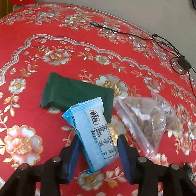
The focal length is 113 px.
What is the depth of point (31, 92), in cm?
13.0
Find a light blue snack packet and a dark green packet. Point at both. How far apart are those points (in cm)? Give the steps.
Light blue snack packet: pixel (93, 131), depth ~ 11.1 cm
Dark green packet: pixel (71, 94), depth ~ 13.7 cm
Gap in the image plane ~ 4.9 cm
Depth gap = 13.7 - 11.1 = 2.6 cm
Distance = sqrt(gap in the image plane**2 + depth gap**2) = sqrt(4.9**2 + 2.6**2) = 5.5 cm
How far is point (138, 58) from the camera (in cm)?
25.5
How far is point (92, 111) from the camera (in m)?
0.117
